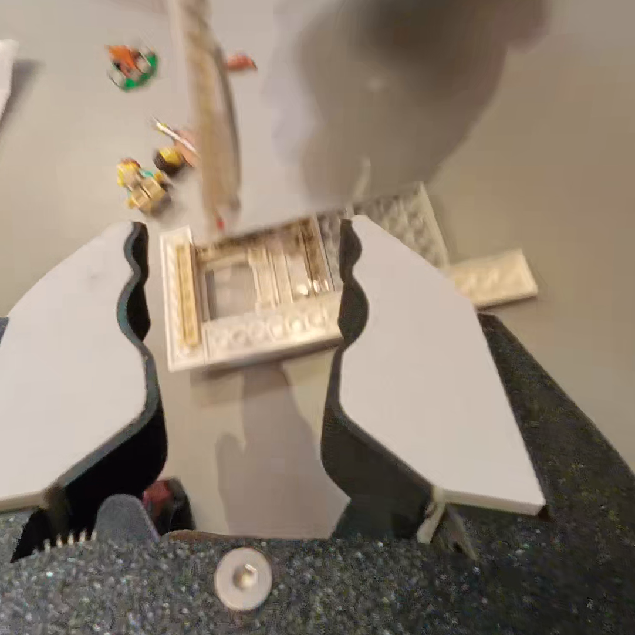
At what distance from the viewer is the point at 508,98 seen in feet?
0.689

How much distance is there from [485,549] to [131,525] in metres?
0.042

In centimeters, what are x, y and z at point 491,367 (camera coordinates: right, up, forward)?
(2.8, -0.7, 8.7)

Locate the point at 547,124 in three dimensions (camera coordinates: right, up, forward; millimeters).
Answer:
(93, 82, 204)

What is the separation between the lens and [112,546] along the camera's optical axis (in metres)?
0.053

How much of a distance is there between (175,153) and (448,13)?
0.153m

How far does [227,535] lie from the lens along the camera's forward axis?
19.2cm

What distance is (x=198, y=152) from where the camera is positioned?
15.5cm

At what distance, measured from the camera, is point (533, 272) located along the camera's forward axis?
0.191m

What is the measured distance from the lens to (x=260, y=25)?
0.254m

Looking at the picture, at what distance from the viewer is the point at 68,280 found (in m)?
0.093

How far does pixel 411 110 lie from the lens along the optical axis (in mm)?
219

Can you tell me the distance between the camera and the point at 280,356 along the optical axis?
205 mm

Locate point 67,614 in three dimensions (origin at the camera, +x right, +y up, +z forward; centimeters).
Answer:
(-2.5, -2.9, 4.8)
